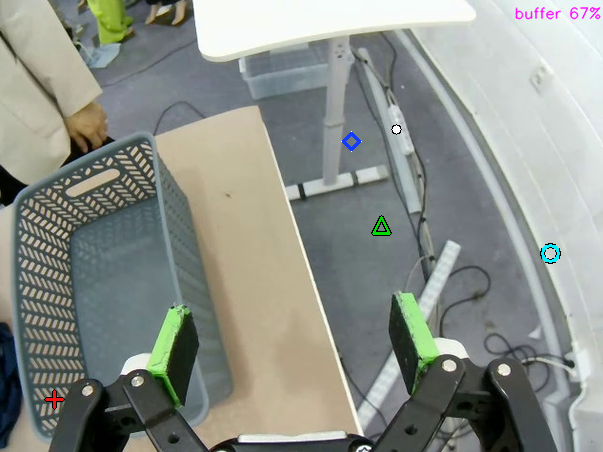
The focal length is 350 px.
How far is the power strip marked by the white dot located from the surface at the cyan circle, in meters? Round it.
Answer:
0.9 m
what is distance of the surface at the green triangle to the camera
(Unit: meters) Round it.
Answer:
1.4 m
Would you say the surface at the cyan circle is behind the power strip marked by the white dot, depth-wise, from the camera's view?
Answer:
no
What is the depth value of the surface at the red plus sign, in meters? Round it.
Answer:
0.3 m
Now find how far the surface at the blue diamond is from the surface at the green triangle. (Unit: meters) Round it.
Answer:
0.4 m
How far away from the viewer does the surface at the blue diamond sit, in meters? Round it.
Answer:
1.5 m
